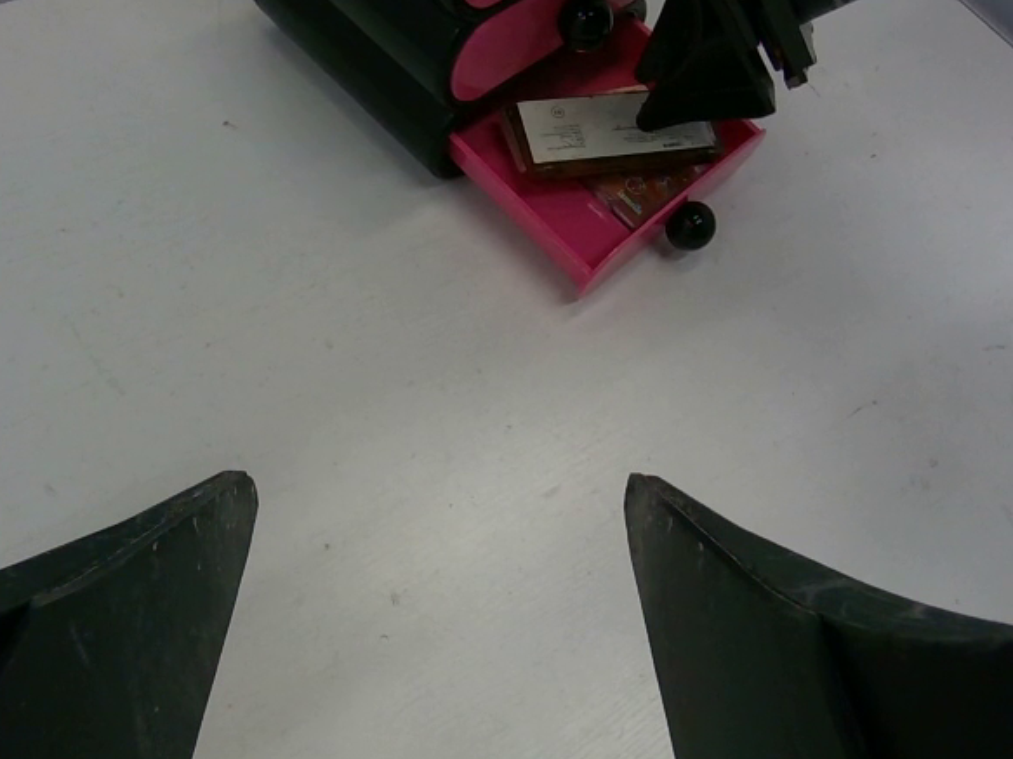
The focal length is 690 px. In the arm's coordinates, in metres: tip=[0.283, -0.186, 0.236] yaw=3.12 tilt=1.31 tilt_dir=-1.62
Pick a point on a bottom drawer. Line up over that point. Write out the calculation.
Bottom drawer: at (562, 214)
Going straight down, the gripper lands at: (407, 622)
Error right in the image ≈ 0.090 m
Error up in the image ≈ 0.251 m
Image right, in the arm's axes = (cos(yaw), sin(yaw)) = (cos(3.12), sin(3.12)) = (-1.000, 0.022)
Image up, in the arm's axes = (-sin(yaw), cos(yaw)) = (-0.022, -1.000)
Move = error right × image right + error up × image up = 0.090 × (-1.000, 0.022) + 0.251 × (-0.022, -1.000) = (-0.096, -0.249) m
New position = tip + move = (0.283, -0.186) + (-0.096, -0.249) = (0.187, -0.435) m
Distance to move = √((-0.096)² + (-0.249)²) = 0.267 m
Lined up already (within 0.02 m)? 0.267 ≥ 0.02, so no
